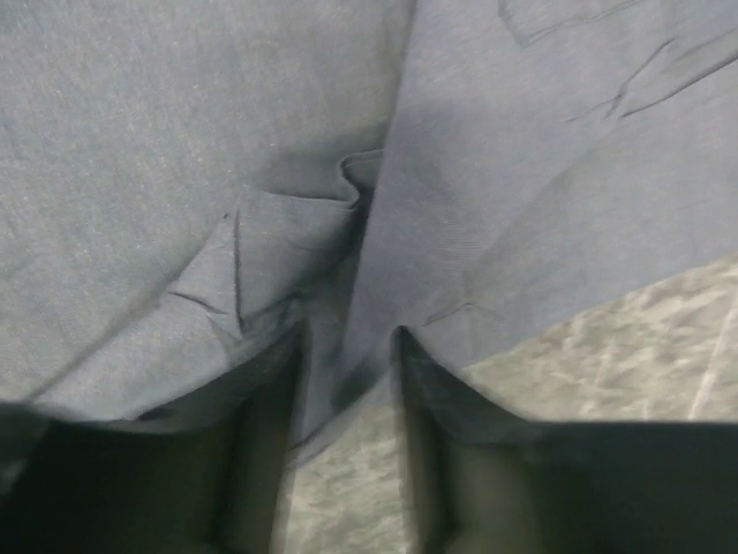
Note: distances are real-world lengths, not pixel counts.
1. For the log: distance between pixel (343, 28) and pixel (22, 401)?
Approx. 0.206 m.
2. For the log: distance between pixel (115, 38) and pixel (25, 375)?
Approx. 0.142 m.
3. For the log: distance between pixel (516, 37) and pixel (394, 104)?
Approx. 0.059 m.
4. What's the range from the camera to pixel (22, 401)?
Approx. 0.190 m.
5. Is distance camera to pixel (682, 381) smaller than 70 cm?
Yes.
